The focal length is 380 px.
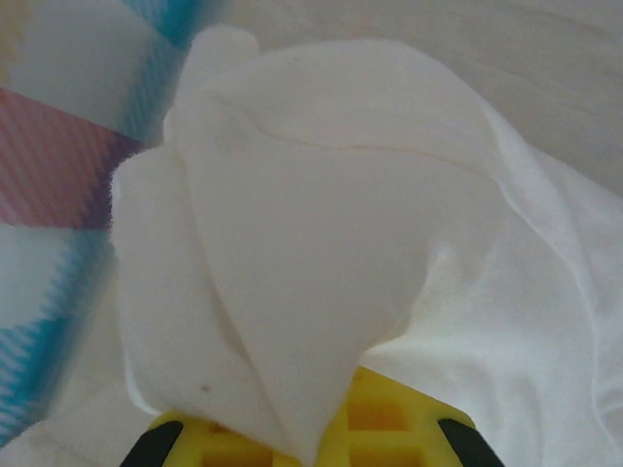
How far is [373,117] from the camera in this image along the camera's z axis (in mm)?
221

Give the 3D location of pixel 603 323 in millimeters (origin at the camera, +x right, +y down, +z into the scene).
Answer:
(149, 45, 190)

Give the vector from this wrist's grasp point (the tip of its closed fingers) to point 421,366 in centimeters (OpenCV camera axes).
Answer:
(6.0, 3.3, 10.5)

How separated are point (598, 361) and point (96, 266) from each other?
349mm

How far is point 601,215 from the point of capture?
19.6 cm

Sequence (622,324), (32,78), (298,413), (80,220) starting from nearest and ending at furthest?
1. (298,413)
2. (622,324)
3. (32,78)
4. (80,220)

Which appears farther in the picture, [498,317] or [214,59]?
[214,59]

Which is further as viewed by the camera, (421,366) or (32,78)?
(32,78)

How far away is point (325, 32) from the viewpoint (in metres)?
0.245

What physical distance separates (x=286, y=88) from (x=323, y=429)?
20.3cm

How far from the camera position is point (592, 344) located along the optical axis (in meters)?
0.190

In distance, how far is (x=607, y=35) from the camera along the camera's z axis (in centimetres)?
20.1

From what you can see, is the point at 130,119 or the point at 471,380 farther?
the point at 130,119

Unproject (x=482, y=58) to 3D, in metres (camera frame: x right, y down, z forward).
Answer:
(0.101, -0.101, 0.218)

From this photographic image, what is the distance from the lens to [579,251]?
19.5 cm

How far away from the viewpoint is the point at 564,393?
7.55 inches

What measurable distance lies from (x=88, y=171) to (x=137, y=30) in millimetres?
115

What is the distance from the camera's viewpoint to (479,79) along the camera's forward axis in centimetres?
21.8

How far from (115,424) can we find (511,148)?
1.083ft

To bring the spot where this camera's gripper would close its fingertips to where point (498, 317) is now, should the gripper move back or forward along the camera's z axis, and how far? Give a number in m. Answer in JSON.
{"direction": "forward", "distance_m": 0.099}

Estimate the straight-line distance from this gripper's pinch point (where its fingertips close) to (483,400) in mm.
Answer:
146

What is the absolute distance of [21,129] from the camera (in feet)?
0.796

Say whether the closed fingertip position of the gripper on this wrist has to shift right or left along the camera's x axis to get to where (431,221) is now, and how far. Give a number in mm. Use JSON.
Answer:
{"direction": "right", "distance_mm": 67}

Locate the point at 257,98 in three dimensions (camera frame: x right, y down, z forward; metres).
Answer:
(-0.028, -0.079, 0.222)

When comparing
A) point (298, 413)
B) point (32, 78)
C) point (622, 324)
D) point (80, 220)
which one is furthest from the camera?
point (80, 220)

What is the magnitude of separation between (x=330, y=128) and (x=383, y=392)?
0.175m

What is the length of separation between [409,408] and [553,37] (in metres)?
0.231
